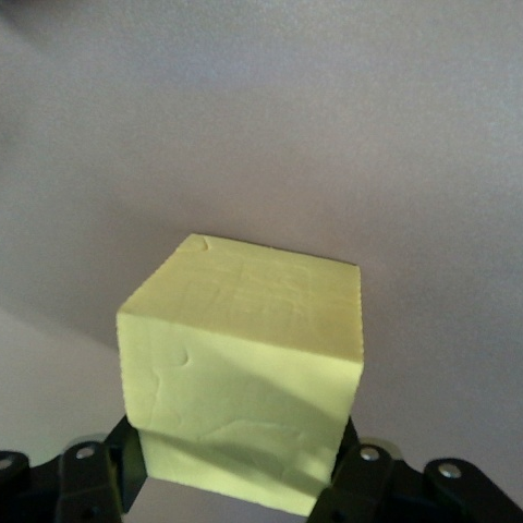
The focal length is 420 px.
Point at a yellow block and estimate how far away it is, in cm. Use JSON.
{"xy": [241, 351], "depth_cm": 10.3}
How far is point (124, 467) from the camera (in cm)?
12.2
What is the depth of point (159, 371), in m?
0.11
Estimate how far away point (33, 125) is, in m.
0.16
